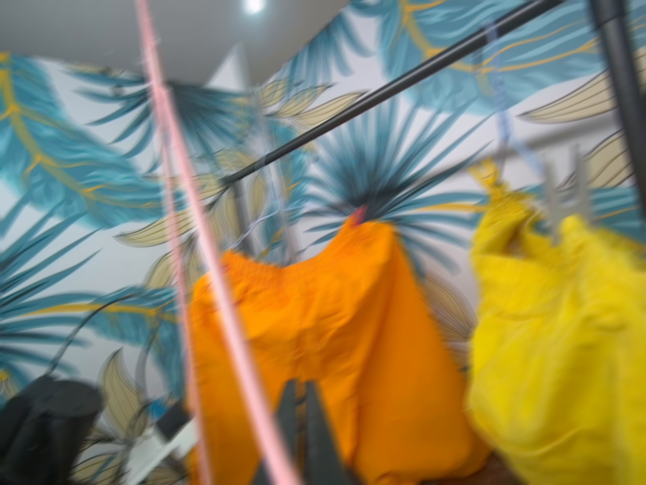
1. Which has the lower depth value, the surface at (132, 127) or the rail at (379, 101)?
The rail at (379, 101).
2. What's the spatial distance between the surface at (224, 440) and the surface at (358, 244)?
About 414 mm.
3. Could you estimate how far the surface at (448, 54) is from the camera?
About 295 mm.
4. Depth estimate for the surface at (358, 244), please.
About 493 mm.
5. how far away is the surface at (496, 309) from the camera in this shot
About 255 mm.
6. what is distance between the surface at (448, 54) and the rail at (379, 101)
About 85 mm.
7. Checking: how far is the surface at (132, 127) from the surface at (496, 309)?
About 773 mm.
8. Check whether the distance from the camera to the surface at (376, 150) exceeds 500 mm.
Yes.
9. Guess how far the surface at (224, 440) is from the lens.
About 488 mm.
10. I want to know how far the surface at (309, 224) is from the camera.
About 862 mm.
